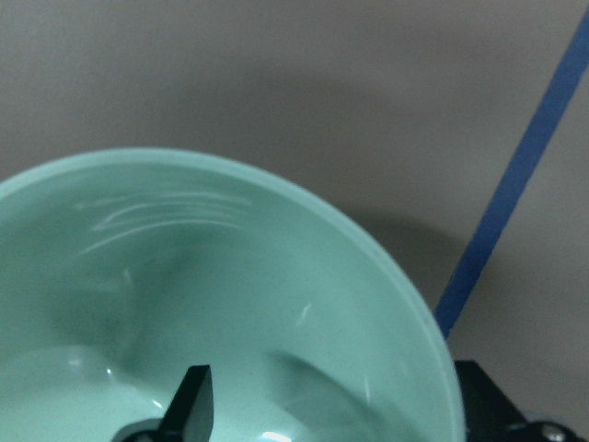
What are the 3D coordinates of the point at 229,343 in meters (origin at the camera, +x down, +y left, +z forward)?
(0.049, 0.027, 0.171)

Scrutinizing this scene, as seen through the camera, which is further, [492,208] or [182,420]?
[492,208]

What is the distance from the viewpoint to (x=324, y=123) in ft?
0.532

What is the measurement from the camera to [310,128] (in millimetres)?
163

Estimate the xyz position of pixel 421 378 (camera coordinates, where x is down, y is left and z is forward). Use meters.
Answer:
(0.054, -0.043, 0.146)

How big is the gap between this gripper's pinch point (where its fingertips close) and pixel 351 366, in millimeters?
10

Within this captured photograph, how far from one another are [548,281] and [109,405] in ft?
0.587

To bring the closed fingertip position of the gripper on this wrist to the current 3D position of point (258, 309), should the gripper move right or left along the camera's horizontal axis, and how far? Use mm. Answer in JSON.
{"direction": "left", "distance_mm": 28}

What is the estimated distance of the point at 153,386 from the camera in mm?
171

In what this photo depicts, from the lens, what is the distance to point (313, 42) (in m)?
0.158

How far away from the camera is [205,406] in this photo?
139mm

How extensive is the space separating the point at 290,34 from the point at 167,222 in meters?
0.082

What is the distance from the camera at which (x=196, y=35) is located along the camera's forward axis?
6.26 inches

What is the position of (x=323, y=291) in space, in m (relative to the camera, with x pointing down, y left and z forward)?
(0.027, -0.010, 0.167)

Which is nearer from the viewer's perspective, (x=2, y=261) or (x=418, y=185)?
(x=2, y=261)

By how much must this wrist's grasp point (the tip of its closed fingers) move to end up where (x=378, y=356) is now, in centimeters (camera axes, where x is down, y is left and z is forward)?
(-0.7, -1.8, 0.1)

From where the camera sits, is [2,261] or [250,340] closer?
[2,261]

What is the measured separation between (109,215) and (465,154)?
12.8cm

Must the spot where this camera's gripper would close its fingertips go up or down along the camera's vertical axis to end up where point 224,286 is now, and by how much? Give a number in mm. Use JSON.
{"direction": "up", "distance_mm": 32}

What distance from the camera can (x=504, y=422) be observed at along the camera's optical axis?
11.1 centimetres

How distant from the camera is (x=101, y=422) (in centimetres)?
16.6

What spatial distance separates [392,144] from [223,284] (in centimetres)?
8.5

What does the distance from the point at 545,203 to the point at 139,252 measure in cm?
15.4

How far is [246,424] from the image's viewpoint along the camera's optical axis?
0.176 m

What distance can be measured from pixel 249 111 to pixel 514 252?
116 mm
